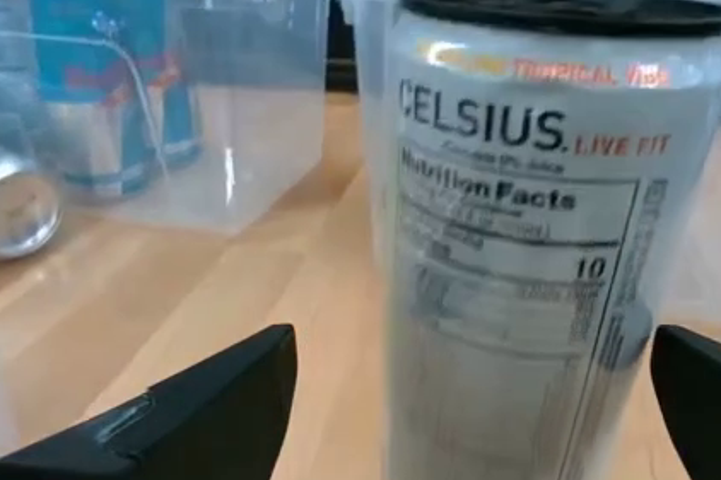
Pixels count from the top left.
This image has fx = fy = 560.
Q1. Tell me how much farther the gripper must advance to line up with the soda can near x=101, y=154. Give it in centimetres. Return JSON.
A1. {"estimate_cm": 23.8}

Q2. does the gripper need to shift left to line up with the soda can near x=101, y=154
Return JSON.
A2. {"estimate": true}

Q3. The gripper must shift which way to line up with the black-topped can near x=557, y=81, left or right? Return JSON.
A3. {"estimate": "right"}

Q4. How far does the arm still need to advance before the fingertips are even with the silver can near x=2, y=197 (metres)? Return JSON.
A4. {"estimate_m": 0.182}

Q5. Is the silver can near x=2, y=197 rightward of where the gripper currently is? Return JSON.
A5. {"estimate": false}

